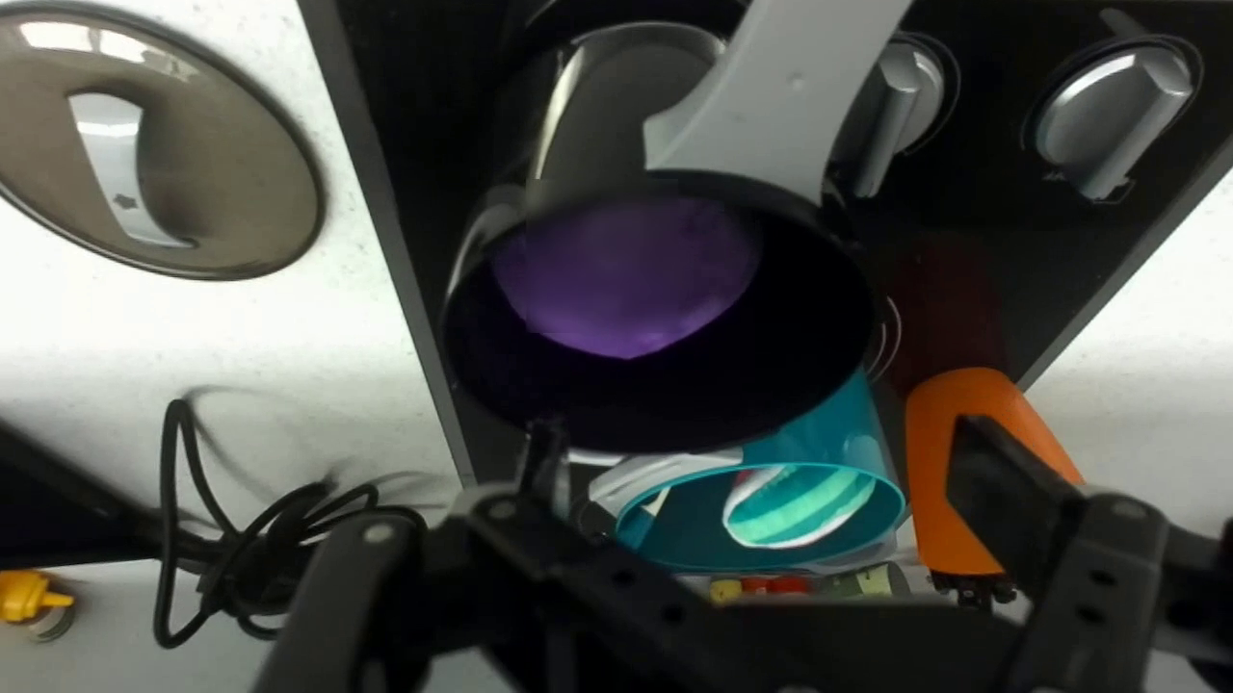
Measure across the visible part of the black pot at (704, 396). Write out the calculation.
Real size: about 12.9 cm
Edge pixels: (510, 83), (728, 445)
Apparent size = sqrt((728 - 510)^2 + (445 - 83)^2) = 423 px
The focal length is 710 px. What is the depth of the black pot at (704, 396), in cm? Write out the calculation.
Depth = focal length * real size / apparent size = 710 * 12.9 / 423 = 21.7 cm
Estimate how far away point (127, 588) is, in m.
0.595
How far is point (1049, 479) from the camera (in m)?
0.126
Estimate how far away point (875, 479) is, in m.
0.256
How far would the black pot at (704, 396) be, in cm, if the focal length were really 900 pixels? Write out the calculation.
Depth = focal length * real size / apparent size = 900 * 12.9 / 423 = 27.4 cm
